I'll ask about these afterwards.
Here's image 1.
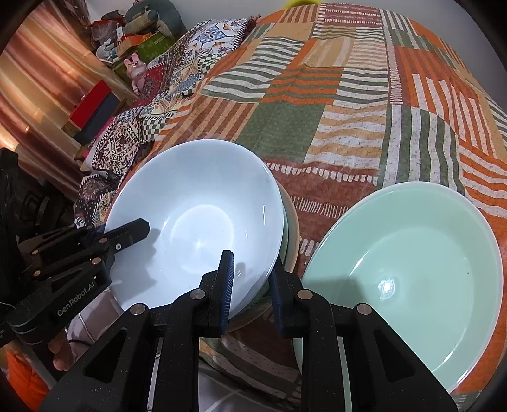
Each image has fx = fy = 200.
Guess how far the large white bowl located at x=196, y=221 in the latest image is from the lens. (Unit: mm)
The large white bowl located at x=196, y=221 in the latest image sits about 168 mm away.
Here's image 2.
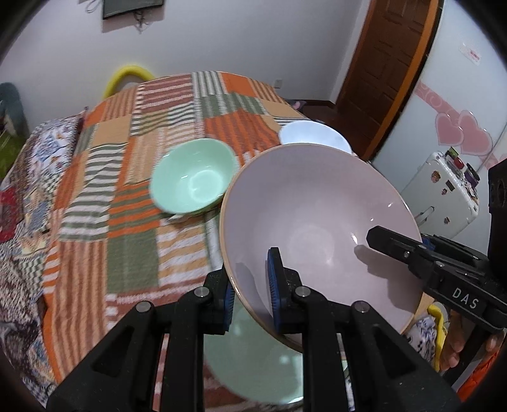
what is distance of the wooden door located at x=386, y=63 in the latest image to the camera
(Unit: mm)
The wooden door located at x=386, y=63 in the latest image sits about 1161 mm away.
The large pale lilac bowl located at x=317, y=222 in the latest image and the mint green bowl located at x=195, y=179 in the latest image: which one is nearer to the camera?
the large pale lilac bowl
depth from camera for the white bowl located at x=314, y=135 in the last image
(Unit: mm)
Maybe 380 mm.
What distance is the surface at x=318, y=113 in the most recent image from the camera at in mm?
I'd estimate 1889 mm.
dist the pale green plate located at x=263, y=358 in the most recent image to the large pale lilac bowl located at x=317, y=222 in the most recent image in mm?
It comes to 181 mm.
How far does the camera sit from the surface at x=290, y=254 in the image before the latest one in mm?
It's roughly 121 mm from the lens.
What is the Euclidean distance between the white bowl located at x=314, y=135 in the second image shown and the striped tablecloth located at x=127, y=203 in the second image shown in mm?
Roughly 399 mm in a straight line.
